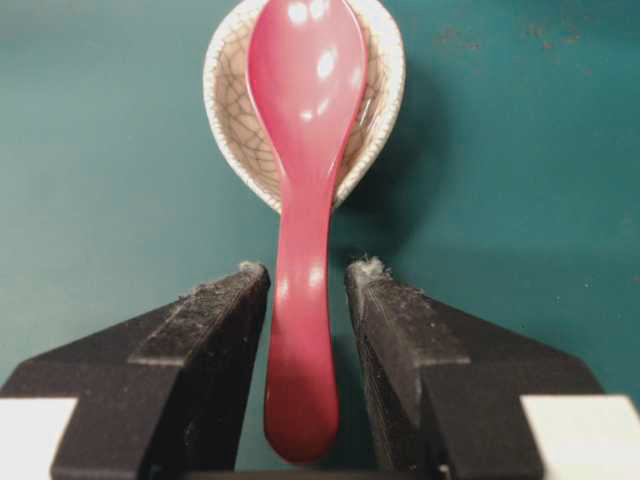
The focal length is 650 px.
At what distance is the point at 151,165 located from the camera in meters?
0.225

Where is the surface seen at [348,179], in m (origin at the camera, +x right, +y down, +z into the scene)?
(0.009, -0.019, 0.180)

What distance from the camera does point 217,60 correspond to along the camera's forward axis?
208mm

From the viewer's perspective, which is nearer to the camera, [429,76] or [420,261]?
[420,261]

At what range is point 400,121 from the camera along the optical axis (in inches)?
8.68

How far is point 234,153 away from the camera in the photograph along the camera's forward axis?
0.592 ft

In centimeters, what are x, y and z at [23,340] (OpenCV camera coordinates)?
(-8.9, 2.8, 19.7)

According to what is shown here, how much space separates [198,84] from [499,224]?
0.121 m

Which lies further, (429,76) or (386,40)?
(429,76)

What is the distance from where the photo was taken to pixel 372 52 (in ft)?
0.636

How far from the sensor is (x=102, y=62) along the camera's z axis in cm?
25.3

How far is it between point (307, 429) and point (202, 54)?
157mm

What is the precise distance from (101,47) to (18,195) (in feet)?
0.234

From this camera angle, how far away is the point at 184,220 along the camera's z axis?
0.695ft

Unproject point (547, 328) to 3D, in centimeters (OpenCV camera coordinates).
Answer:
(6.4, 2.2, 17.9)

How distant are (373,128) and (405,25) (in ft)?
0.250

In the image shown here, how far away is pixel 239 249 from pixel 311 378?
62mm

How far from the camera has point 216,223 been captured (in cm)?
21.0

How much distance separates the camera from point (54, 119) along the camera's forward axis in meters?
0.241

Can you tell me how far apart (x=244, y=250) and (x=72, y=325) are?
0.057 meters
